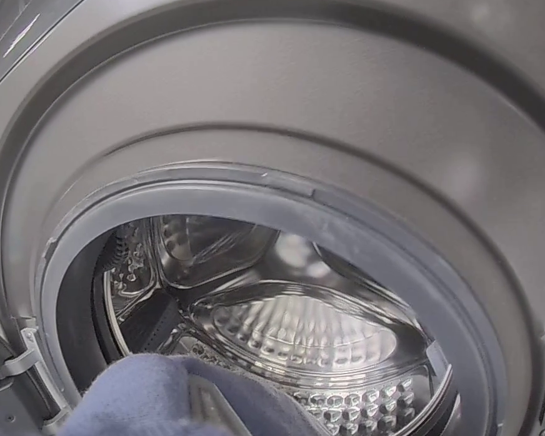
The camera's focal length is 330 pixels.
Which one's nearer, pixel (167, 80) or pixel (82, 170)?
[A] pixel (167, 80)
[B] pixel (82, 170)
-> A
How far from the camera would you say pixel (36, 26) is?
[A] 0.249 m
[B] 0.508 m
[C] 0.122 m
[D] 0.060 m
-> C
Please compare pixel (309, 358) and pixel (17, 7) and say which is nearer to the camera.
[A] pixel (17, 7)
[B] pixel (309, 358)
-> A
Tell me the distance from the viewpoint to pixel (438, 203).
[A] 0.123 m
[B] 0.235 m
-> A
From pixel (265, 205), how far is pixel (36, 26)?
[A] 0.150 m
[B] 0.069 m
[C] 0.031 m
-> A
